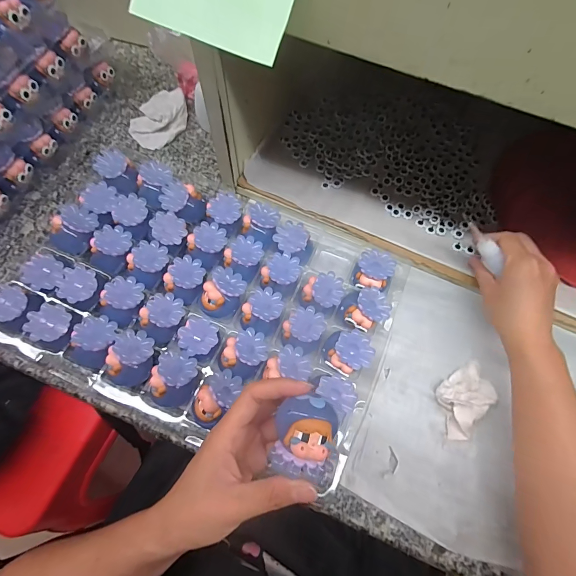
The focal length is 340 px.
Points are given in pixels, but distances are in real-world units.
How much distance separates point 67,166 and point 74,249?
6.19 inches

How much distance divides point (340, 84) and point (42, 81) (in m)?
0.39

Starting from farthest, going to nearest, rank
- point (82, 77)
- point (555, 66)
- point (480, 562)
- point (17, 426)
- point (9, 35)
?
point (17, 426) > point (82, 77) > point (9, 35) > point (480, 562) > point (555, 66)

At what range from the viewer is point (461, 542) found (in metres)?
0.31

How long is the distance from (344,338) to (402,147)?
0.963ft

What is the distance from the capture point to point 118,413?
34.1 centimetres

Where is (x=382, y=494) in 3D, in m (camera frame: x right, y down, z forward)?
(0.088, 0.192, 0.313)

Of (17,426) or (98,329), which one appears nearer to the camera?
(98,329)

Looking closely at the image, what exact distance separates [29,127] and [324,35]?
398mm

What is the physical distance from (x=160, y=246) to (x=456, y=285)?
0.34 metres

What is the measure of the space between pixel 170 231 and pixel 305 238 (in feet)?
0.49

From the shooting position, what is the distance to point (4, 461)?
551 mm

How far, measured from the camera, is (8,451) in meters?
0.55

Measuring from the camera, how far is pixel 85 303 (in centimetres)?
34.8

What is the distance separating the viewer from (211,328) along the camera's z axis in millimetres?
324

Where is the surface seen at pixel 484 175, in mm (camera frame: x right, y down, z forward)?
(261, -149, 446)

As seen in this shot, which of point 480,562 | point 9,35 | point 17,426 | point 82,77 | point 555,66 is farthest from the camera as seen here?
point 17,426

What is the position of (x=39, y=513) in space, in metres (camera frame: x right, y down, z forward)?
(-0.409, 0.371, 0.553)

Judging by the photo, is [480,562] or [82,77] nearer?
[480,562]

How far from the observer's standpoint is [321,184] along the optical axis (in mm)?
433

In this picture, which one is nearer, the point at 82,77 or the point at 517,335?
the point at 517,335

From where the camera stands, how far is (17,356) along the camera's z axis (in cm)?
36.0

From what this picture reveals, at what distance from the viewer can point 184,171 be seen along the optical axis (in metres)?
0.46
